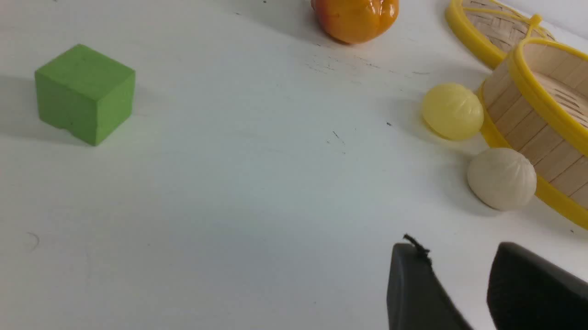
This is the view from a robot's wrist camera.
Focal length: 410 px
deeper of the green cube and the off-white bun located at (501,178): The off-white bun.
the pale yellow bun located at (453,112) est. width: 55 mm.
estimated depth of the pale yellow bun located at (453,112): 349 mm.
